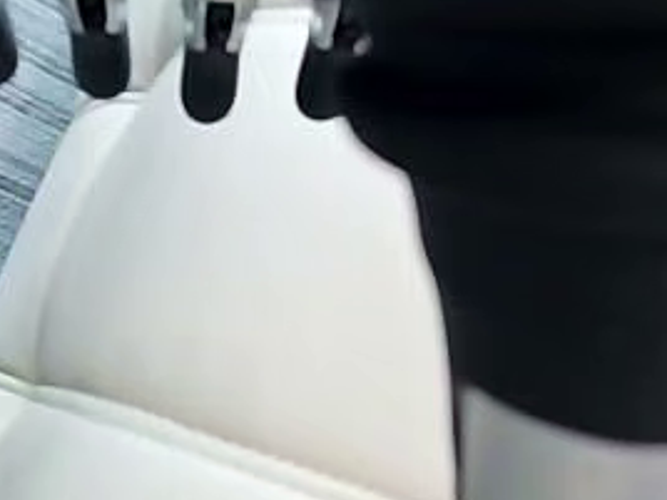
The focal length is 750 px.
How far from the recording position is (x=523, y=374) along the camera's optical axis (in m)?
0.057

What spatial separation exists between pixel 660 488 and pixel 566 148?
0.087 feet

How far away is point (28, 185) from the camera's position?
0.585 m

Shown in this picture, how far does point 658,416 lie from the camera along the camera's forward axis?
55mm

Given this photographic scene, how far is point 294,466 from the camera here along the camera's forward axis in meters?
0.264

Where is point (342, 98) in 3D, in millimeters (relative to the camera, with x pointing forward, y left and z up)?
(59, 0, 12)

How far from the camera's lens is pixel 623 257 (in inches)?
1.98

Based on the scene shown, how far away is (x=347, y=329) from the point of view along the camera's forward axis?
10.83 inches

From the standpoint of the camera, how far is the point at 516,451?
0.198ft

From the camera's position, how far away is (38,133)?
1.950 feet

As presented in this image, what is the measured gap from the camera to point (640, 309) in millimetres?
52

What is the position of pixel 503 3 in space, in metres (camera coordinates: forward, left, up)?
(0.042, -0.009, 0.013)

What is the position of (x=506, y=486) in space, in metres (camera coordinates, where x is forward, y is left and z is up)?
(0.062, -0.013, -0.018)
